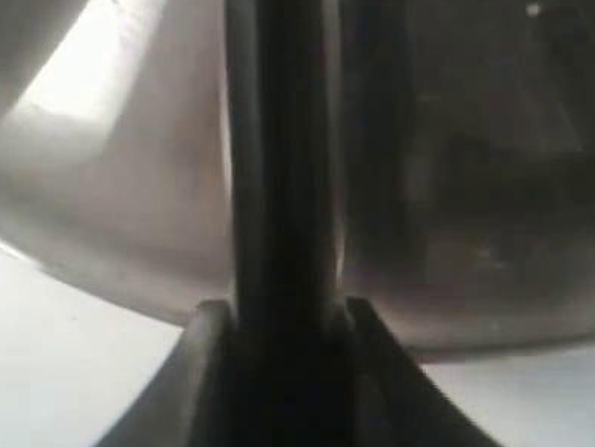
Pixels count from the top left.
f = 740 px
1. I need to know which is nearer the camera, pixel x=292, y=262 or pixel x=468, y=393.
pixel x=292, y=262
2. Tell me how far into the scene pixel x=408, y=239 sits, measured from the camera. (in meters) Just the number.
0.138
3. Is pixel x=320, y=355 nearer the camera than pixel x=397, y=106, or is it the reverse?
pixel x=320, y=355
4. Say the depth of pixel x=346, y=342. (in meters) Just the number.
0.110
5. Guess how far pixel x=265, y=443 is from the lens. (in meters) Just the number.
0.098
